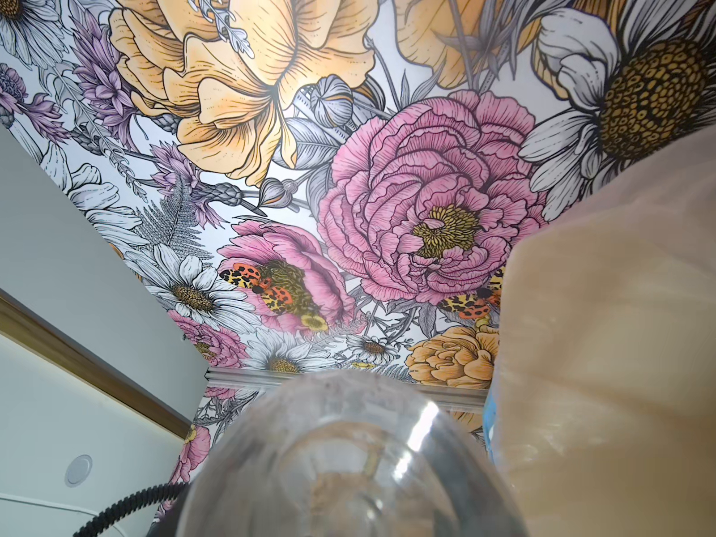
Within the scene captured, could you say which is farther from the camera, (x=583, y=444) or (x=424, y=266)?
(x=424, y=266)

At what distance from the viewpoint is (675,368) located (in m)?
0.26

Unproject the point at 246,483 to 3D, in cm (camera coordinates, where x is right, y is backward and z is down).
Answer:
(-3.1, -7.7, 5.4)

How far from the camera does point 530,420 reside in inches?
10.78

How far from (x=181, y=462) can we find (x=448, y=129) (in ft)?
3.07

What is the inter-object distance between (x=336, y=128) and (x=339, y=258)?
204 mm

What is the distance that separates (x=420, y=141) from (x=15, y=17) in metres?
0.47

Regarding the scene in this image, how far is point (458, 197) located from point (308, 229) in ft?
0.73

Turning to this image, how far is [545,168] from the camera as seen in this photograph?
1.247 feet

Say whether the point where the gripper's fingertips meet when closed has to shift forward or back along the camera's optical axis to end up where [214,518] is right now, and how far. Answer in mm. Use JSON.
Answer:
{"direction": "back", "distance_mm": 33}

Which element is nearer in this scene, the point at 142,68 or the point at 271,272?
the point at 142,68

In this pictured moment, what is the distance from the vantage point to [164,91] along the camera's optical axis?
350 mm

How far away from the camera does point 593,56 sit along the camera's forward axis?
0.30 metres

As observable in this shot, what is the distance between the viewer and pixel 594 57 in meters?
0.31

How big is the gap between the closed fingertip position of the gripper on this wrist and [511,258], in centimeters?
23.2

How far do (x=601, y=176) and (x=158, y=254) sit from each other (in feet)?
2.31

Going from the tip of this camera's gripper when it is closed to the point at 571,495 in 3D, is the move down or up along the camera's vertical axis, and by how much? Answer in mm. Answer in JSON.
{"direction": "down", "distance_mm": 106}

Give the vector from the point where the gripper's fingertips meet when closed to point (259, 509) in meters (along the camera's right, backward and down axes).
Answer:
(-0.054, -0.088, 0.088)

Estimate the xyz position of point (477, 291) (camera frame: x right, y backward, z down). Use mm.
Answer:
(199, -533, 39)

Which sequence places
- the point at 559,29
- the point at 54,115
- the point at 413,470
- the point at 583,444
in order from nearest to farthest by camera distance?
the point at 413,470, the point at 583,444, the point at 559,29, the point at 54,115

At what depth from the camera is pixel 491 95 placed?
33.2cm

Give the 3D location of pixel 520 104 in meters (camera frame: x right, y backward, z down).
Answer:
(0.166, -0.336, -0.158)

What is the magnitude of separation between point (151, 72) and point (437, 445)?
0.46 meters

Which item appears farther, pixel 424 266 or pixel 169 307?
pixel 169 307

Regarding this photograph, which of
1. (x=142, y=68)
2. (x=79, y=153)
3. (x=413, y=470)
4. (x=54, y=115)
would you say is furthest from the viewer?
(x=79, y=153)

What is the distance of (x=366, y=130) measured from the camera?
0.36m

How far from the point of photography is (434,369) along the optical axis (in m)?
0.72
